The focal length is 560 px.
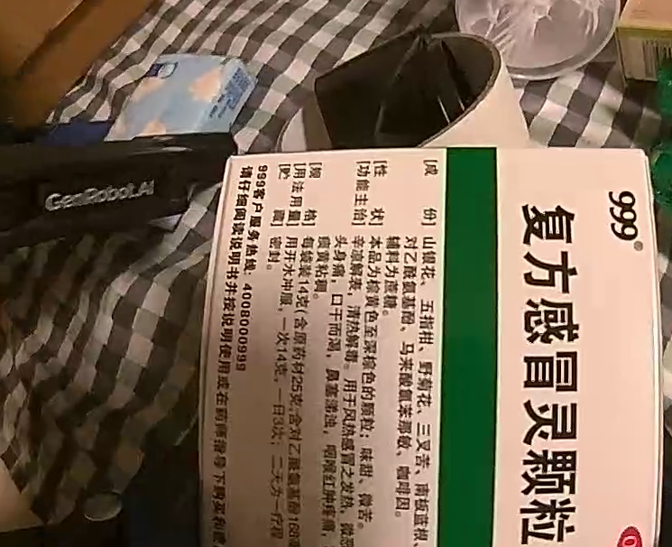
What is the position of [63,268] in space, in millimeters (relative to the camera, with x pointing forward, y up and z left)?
(225, 1, 121)

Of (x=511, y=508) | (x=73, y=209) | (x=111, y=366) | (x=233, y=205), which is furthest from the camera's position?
(x=111, y=366)

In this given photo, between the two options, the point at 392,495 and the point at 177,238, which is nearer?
the point at 392,495

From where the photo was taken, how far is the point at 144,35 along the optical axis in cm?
28.0

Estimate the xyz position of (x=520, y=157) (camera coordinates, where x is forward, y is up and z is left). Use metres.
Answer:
(0.090, 0.020, -0.031)

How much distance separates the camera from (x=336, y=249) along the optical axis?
0.094 meters

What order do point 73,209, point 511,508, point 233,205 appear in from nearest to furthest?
point 511,508
point 233,205
point 73,209

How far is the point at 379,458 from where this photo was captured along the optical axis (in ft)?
0.275

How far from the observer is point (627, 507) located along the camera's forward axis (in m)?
0.072

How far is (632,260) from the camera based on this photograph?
0.081m

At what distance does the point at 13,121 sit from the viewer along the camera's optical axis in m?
0.246

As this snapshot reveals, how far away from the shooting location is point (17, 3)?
0.688ft

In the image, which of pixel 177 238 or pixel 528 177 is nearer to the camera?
pixel 528 177

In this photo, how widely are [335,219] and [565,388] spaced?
47 millimetres

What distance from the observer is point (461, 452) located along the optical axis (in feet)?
0.265

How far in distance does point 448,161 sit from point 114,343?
15.9 centimetres

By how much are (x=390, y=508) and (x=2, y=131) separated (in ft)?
0.706

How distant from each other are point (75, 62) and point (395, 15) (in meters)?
0.172

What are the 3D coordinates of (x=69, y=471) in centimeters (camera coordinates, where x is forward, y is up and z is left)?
(18.7, -7.5, 10.5)

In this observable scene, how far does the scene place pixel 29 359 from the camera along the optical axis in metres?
0.212

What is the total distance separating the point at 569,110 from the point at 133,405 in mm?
200

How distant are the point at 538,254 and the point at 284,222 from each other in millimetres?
44
